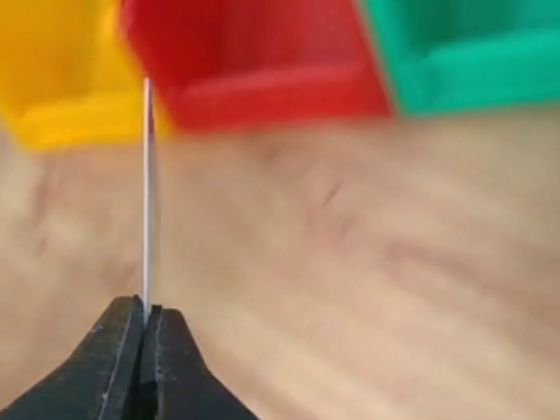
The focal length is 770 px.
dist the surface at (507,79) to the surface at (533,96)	11 mm
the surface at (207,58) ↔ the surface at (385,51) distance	119 mm
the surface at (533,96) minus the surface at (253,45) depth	-104 mm
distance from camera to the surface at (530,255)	327 mm
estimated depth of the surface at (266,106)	357 mm
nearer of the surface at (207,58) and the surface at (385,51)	The surface at (385,51)
